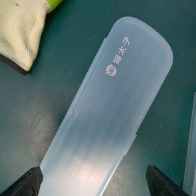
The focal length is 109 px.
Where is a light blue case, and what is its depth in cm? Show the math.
Location: (109, 101)
Opposite edges: (73, 99), (136, 131)
Apparent size = √((136 − 73)² + (131 − 99)²) = 71 px
Actual size ≈ 8.2 cm
Depth = focal length × actual size ÷ apparent size = 109 × 8.2 ÷ 71 = 12.6 cm
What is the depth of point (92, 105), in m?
0.12
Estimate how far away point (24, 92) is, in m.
0.12
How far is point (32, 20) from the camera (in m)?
0.10
